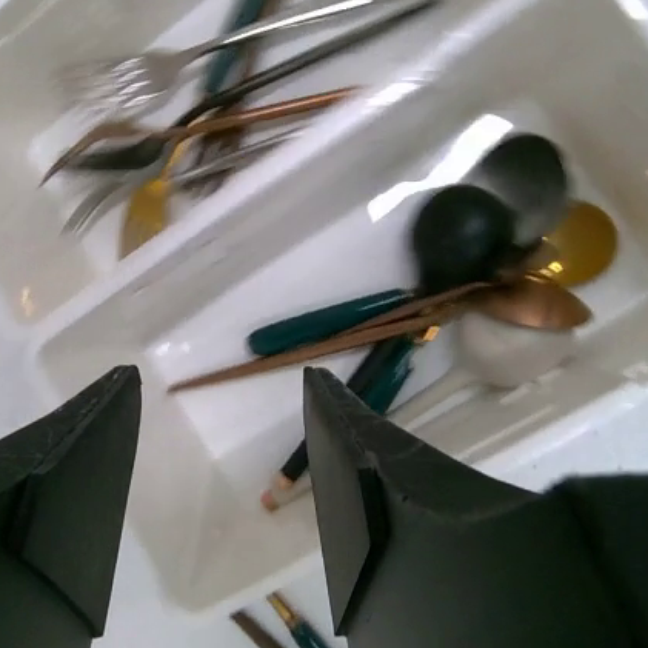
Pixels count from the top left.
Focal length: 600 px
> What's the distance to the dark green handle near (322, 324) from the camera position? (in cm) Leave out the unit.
30.0
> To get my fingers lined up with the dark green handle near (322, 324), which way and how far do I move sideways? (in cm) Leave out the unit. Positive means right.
4.7
